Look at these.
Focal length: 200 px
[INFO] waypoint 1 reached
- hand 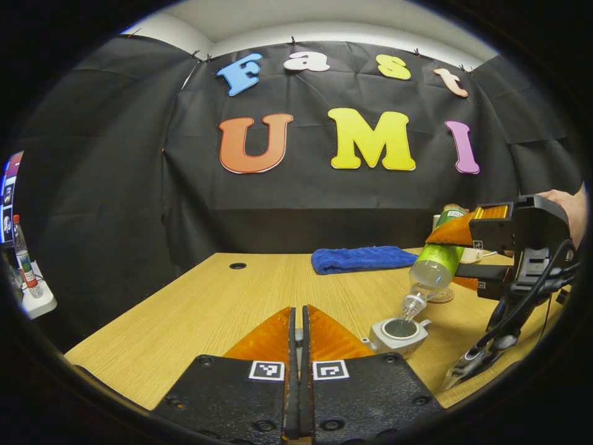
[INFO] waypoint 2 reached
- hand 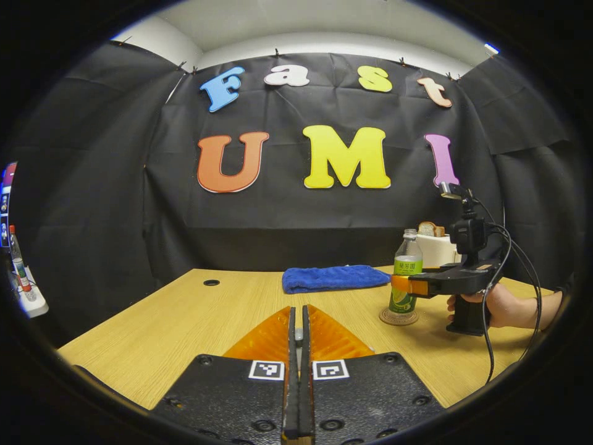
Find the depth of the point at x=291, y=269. Roughly 61.7 centimeters.
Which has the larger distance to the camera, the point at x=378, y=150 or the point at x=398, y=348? It would be the point at x=378, y=150.
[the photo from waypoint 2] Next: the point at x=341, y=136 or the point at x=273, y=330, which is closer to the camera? The point at x=273, y=330.
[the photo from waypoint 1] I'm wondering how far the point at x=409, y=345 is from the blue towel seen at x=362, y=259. I get 38.9 centimeters.
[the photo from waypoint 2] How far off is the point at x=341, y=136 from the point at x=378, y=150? Somewhere around 16.0 centimeters.
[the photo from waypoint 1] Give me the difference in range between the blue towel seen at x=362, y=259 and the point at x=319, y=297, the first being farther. That's about 14.6 centimeters.
